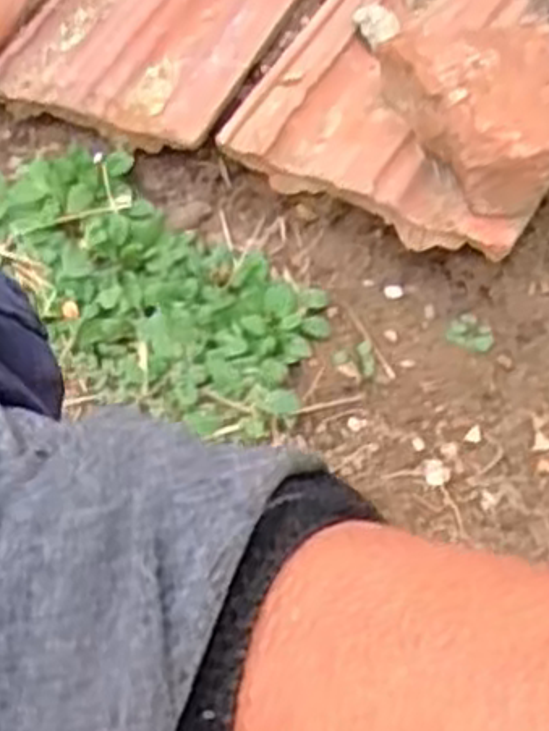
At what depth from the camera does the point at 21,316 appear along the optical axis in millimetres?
226

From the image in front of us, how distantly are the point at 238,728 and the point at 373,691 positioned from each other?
1.7cm

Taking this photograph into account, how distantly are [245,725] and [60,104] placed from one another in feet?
2.49

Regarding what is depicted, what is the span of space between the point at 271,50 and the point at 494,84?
190 mm

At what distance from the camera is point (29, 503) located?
145 mm

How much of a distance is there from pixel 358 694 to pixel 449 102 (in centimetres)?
64.4

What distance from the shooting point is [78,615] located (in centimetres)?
13.3

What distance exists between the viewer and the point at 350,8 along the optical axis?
86.4 centimetres

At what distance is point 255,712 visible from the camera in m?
0.13

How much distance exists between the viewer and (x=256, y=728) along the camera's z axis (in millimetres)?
129

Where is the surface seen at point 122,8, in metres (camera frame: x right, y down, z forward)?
(-0.121, -0.284, 0.890)

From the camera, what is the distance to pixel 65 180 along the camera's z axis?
848 mm

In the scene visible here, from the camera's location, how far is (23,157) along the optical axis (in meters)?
0.89

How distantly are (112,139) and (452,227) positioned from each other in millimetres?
258

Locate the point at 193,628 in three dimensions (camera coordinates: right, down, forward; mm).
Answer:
(-9, 30, 129)

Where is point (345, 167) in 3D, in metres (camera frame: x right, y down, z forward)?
(0.048, -0.135, 0.776)

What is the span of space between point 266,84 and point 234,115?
39mm

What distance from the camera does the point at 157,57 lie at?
0.86 meters
